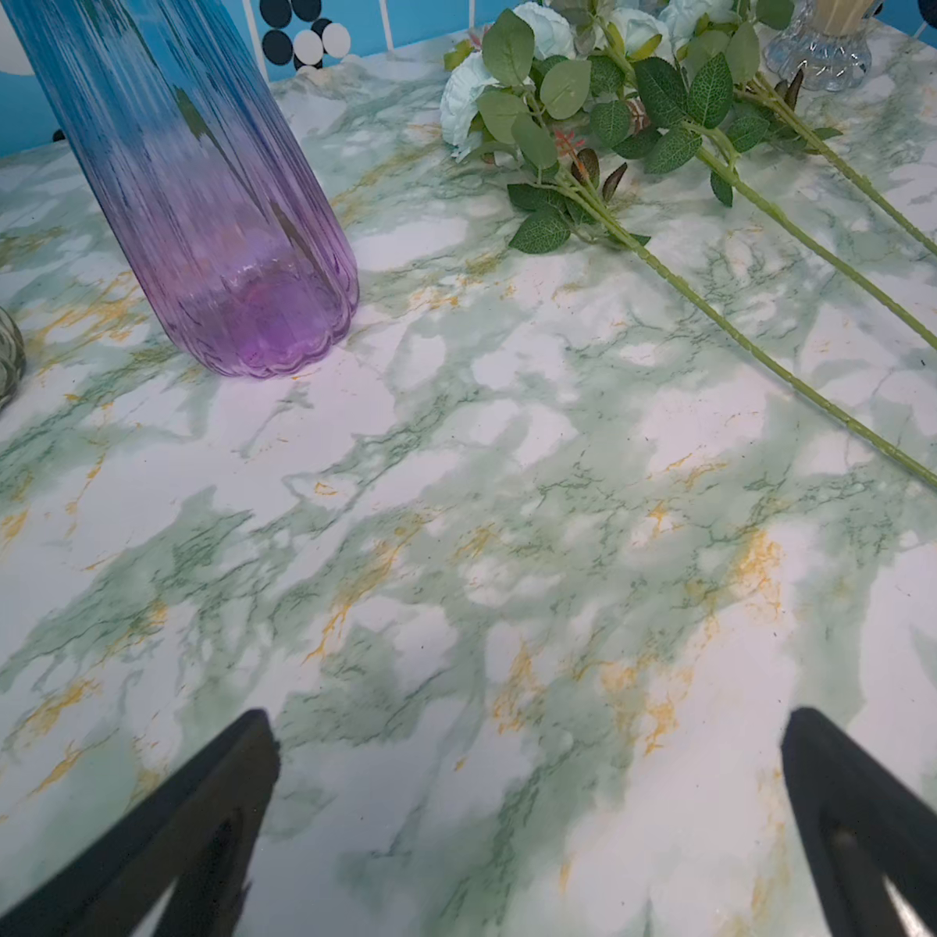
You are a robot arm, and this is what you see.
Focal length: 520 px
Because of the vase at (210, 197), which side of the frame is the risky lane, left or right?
left
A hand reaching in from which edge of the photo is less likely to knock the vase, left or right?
right
